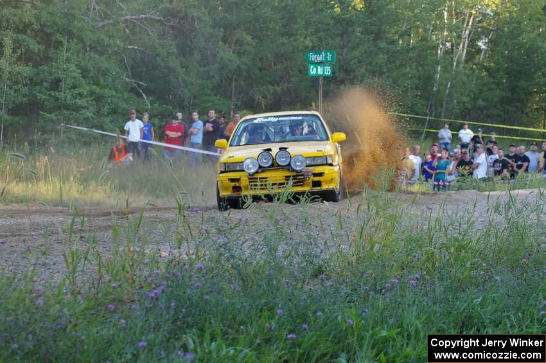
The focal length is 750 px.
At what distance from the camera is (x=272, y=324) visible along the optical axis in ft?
15.8

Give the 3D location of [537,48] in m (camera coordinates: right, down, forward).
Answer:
(16.37, -8.22, 46.22)

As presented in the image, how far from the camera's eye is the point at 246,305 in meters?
5.04

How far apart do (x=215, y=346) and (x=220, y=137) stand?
16.1 m

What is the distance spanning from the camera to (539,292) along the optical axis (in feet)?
20.3

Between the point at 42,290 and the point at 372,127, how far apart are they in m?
13.6

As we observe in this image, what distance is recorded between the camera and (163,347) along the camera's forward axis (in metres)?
4.40

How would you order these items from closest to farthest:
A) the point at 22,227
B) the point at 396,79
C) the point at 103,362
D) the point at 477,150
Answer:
the point at 103,362, the point at 22,227, the point at 477,150, the point at 396,79

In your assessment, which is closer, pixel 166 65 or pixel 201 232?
pixel 201 232

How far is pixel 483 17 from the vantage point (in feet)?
176

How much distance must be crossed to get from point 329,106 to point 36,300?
32784 millimetres

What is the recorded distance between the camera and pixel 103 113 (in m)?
26.7

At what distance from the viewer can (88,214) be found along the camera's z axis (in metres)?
11.2

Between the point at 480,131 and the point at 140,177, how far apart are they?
1480 centimetres

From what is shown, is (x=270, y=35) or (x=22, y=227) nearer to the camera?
(x=22, y=227)

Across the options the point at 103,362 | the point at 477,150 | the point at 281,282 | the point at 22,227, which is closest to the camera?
the point at 103,362

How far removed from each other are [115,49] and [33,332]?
92.1 ft

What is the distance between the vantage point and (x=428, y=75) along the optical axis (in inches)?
1805

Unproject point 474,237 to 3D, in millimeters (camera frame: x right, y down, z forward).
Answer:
(2082, 578, 7734)

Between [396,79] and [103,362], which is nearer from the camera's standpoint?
[103,362]

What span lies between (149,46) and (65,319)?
98.8 feet

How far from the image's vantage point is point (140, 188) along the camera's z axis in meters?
15.7

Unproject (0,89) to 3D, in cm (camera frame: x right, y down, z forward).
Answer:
(-865, -291, 2373)
